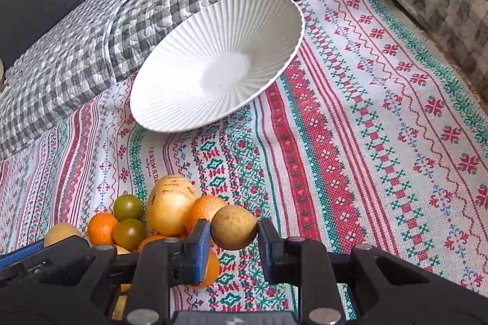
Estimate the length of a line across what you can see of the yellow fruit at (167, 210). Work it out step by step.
Physical span: about 5.1 cm
Edge pixels: (158, 233), (182, 176)
Span in pixels = sqrt((182 - 158)^2 + (233 - 176)^2) = 62 px
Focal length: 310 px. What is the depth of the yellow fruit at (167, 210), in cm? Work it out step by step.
Depth = focal length * physical span / span in pixels = 310 * 5.1 / 62 = 25.5 cm
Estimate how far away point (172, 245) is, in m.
0.100
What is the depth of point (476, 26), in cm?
18.5
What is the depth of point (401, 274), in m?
0.073
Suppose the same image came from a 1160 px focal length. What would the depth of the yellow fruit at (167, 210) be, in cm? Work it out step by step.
Depth = focal length * physical span / span in pixels = 1160 * 5.1 / 62 = 95.4 cm
